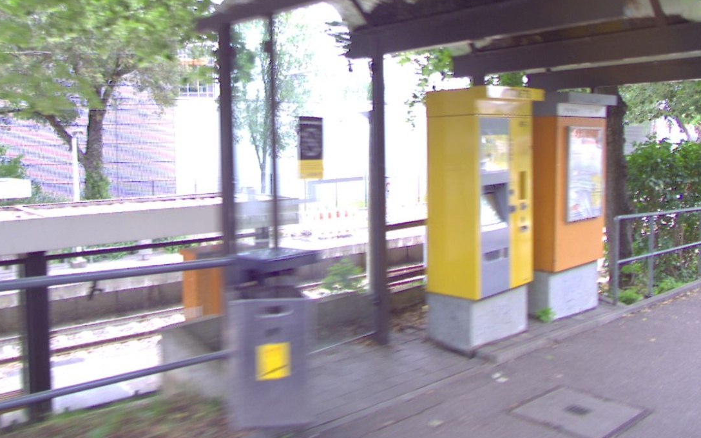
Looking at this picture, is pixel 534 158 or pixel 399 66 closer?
pixel 534 158

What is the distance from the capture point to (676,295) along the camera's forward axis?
805 centimetres

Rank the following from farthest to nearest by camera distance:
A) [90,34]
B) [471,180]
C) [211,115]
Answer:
1. [211,115]
2. [90,34]
3. [471,180]

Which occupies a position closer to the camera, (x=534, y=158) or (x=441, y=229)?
(x=441, y=229)

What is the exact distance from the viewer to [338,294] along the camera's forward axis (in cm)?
1956

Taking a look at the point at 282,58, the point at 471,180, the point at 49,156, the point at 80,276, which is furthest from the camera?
the point at 49,156

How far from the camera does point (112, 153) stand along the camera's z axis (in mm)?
35066

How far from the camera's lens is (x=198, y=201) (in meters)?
10.8

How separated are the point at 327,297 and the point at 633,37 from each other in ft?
48.7

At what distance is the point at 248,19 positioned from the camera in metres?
3.55

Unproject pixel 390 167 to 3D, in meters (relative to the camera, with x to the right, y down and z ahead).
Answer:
(0.30, -0.39, 5.12)

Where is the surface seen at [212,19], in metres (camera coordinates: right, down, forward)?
(-0.84, -1.18, 3.81)

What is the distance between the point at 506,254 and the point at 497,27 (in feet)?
6.25

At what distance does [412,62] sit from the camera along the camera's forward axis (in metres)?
10.9

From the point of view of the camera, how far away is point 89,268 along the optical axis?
60.2 feet

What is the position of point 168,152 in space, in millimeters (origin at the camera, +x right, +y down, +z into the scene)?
(-10513, -3674, 35839)

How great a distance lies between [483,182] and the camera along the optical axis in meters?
5.01

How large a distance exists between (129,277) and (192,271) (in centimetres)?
863

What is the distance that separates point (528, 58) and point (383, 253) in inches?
84.2

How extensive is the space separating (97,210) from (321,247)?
41.5 ft

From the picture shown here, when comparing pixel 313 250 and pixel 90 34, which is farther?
pixel 313 250

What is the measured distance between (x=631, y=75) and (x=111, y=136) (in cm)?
2763

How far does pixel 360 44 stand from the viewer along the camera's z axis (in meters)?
4.97
